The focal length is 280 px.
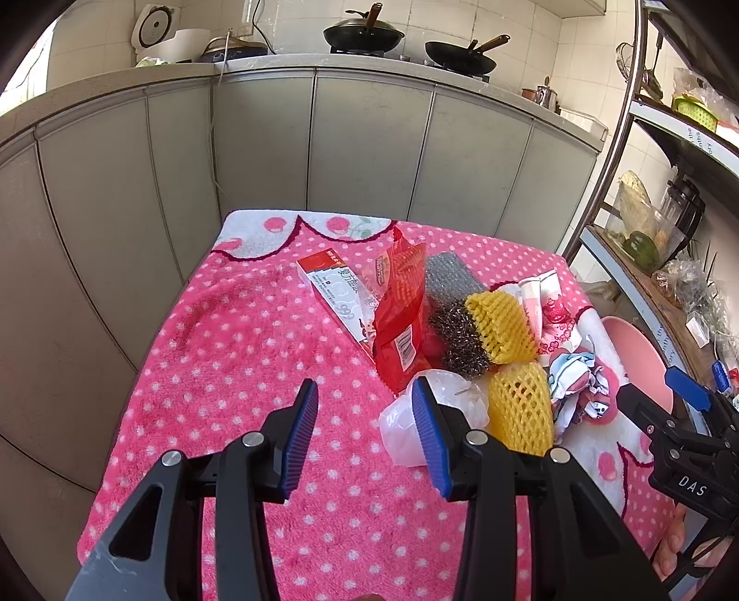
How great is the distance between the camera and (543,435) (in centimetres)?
14.9

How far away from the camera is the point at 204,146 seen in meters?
0.747

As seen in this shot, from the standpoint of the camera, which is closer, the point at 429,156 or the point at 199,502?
the point at 199,502

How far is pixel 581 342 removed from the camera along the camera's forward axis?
0.209 m

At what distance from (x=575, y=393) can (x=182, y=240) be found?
1003mm

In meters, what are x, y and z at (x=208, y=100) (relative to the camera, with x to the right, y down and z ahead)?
(-0.545, -0.734, 0.652)

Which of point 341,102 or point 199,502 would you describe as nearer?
point 199,502

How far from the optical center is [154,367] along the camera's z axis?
0.178 metres

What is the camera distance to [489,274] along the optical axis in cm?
34.0

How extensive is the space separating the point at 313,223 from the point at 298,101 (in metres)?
0.716

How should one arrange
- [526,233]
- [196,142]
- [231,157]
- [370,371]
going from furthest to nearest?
[526,233] → [231,157] → [196,142] → [370,371]

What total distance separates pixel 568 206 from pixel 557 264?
3.042 feet

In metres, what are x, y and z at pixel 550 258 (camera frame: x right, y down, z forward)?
(0.295, -0.091, 0.385)

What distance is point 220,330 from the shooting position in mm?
221

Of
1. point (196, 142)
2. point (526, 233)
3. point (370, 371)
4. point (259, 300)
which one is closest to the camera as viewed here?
point (370, 371)

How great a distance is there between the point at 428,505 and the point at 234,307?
0.742ft

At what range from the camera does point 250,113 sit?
0.734 m

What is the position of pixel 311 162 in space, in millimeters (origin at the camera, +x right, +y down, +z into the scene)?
(-198, -538, 894)

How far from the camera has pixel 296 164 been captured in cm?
89.5

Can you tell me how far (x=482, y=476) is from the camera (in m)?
0.061

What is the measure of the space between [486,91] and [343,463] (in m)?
1.068

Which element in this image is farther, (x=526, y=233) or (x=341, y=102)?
(x=526, y=233)

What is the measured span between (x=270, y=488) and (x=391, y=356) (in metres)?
0.126
